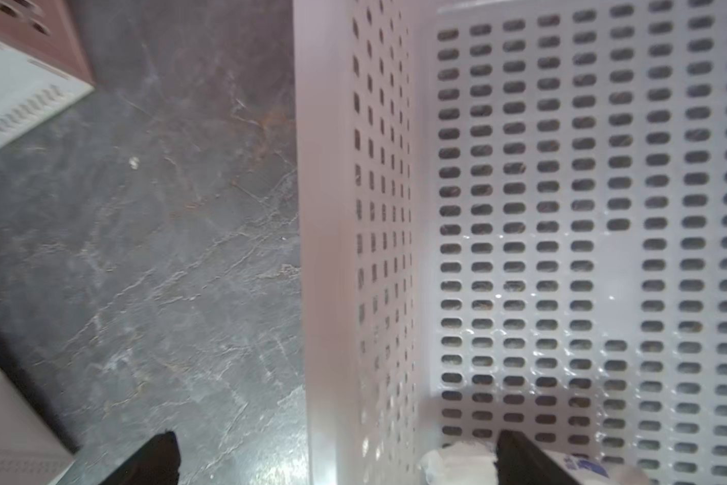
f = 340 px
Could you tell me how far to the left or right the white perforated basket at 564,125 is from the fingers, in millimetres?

116 millimetres right

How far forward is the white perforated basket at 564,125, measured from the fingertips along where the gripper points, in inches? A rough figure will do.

5 inches

